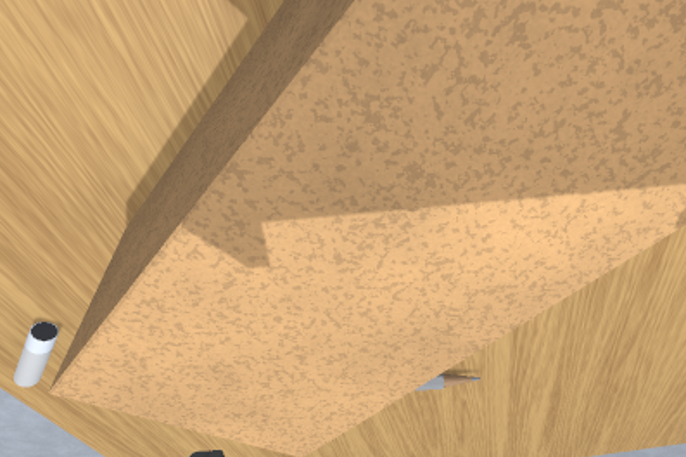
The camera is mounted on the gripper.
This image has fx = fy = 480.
The gripper-frame move from the fingertips to the box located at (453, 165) is 0.4 centimetres left, 4.1 centimetres up and 3.1 centimetres forward.
The TCP reaches point (553, 77) after a tool-frame translation of 1.2 centimetres right, 5.7 centimetres up and 2.7 centimetres forward.
Along the tool axis, the battery sits beyond the tool tip by 11.7 centimetres.
The lateral move that lines the hand up with the battery is 18.0 centimetres left.
In this image, point (489, 364) sits on the gripper's right.
To be level with point (489, 364), the gripper must still advance 16.0 centimetres.
